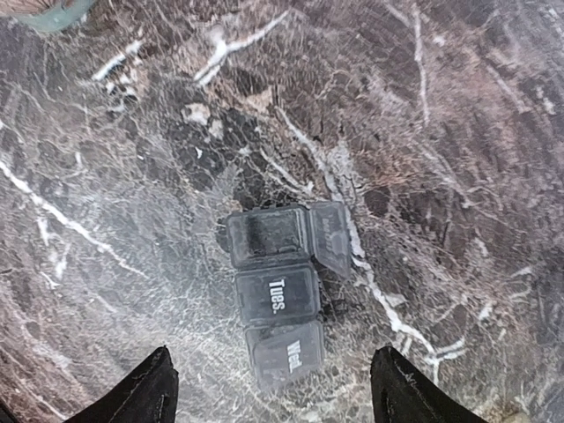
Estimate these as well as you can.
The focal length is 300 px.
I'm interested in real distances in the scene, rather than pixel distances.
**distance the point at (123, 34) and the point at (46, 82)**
68 mm

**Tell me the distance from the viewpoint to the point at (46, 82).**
158 mm

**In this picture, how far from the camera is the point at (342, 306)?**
164 mm

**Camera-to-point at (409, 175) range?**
160 mm

